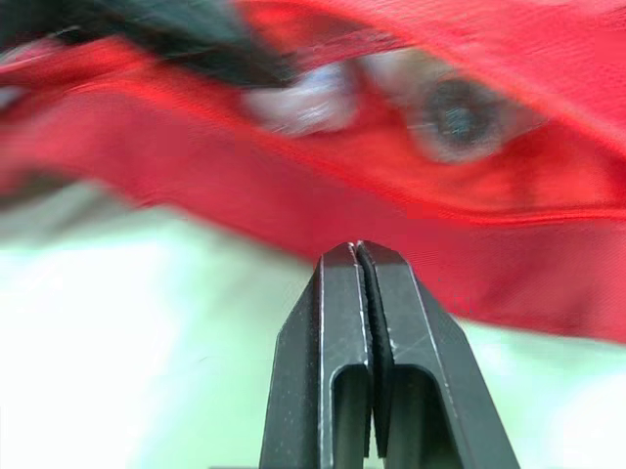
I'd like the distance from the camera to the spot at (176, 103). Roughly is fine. 119 mm
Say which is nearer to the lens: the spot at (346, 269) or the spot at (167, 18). The spot at (346, 269)
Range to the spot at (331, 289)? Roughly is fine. 69 mm
